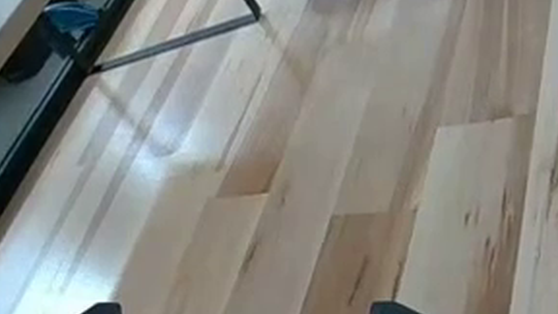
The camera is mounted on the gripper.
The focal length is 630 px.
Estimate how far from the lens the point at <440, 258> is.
265 millimetres
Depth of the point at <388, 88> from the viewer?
358 millimetres
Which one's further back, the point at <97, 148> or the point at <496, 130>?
The point at <97, 148>
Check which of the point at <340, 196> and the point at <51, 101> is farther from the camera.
The point at <51, 101>
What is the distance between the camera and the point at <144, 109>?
491 millimetres
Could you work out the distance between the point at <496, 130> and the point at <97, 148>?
308 millimetres
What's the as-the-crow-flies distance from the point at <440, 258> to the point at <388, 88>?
122 millimetres
